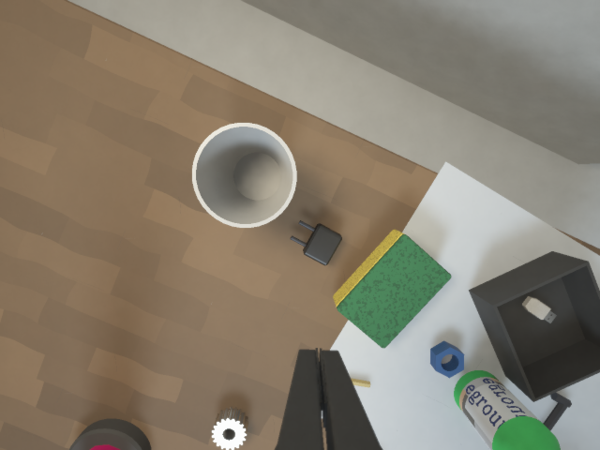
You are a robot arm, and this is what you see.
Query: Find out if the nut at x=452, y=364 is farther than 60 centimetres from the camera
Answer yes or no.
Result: No
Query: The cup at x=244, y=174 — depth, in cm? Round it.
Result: Approx. 39 centimetres
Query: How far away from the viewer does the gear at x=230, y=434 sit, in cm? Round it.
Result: Approx. 42 centimetres
